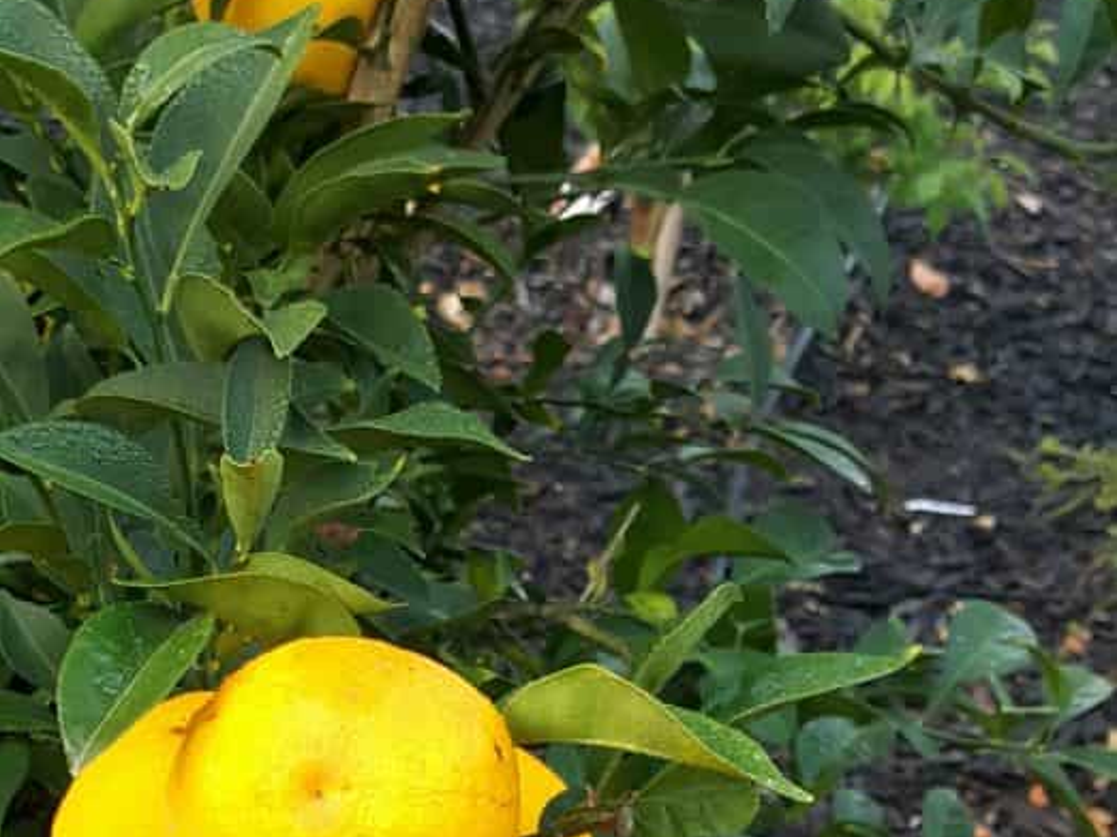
1. How far are the ripe yellow fruit at x=345, y=803 and the green leaf at x=634, y=726 from each other? I need it in cm.
5.9 cm
